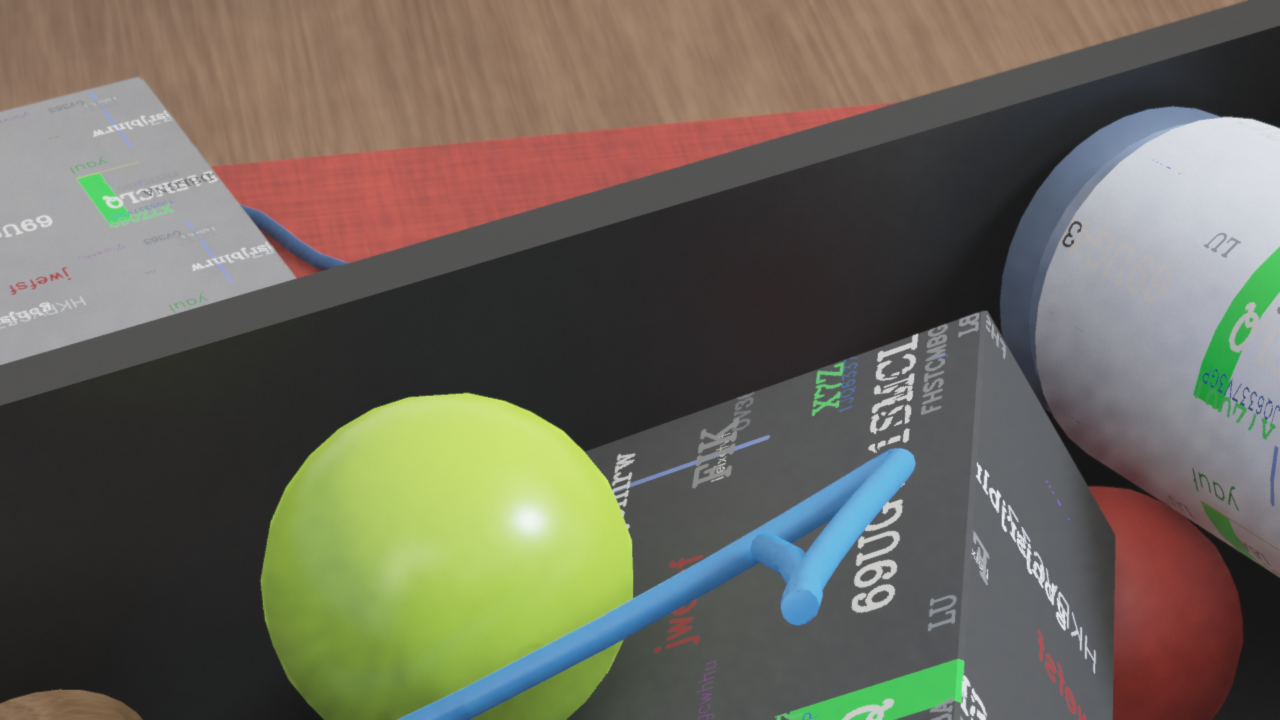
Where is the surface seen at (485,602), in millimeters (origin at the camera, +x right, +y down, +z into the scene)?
(-26, 41, 615)

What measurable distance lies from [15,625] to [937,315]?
0.210 metres

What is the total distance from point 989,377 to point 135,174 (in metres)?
0.279

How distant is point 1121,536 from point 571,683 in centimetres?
14.6

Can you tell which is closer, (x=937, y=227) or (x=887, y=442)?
(x=887, y=442)

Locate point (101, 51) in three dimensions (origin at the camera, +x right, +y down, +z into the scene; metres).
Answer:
(-0.401, -0.230, 2.686)

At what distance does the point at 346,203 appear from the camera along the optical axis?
0.928 m

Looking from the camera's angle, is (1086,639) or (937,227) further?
(937,227)

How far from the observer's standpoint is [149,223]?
0.862 metres

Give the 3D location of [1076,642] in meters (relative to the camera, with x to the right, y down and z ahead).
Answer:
(0.081, 0.053, 0.674)

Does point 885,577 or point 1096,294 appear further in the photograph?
point 1096,294

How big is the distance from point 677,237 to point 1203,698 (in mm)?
142

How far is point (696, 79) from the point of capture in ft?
8.761

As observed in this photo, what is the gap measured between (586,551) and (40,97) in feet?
6.778

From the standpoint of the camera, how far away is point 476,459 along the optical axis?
0.622m

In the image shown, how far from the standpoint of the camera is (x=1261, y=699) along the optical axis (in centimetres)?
77.8

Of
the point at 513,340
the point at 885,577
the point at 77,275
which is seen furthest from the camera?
the point at 77,275

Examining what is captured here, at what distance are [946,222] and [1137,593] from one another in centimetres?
9.2

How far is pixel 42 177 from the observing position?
87.7cm

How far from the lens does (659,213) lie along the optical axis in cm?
71.7

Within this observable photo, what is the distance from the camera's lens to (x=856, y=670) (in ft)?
2.045

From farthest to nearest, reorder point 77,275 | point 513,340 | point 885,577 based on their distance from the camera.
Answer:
point 77,275 > point 513,340 > point 885,577

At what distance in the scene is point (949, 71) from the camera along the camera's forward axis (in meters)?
2.686
